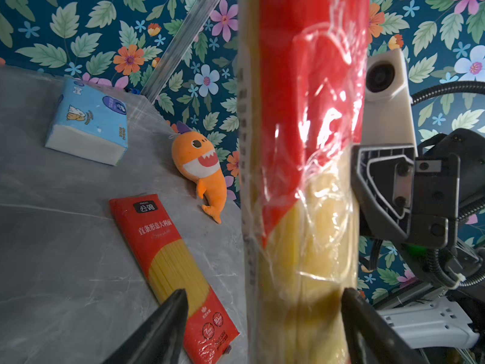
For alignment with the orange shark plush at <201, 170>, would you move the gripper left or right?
left

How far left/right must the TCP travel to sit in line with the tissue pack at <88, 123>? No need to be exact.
12 in to the left

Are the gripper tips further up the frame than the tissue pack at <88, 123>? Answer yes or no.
no

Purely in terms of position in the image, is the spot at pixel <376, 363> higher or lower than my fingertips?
lower

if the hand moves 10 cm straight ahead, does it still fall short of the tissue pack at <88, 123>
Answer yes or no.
yes

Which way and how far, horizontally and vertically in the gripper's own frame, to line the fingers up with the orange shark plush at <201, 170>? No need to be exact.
6 in to the left, 4 in down

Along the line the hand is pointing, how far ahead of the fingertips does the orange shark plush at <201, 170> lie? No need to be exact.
16 in

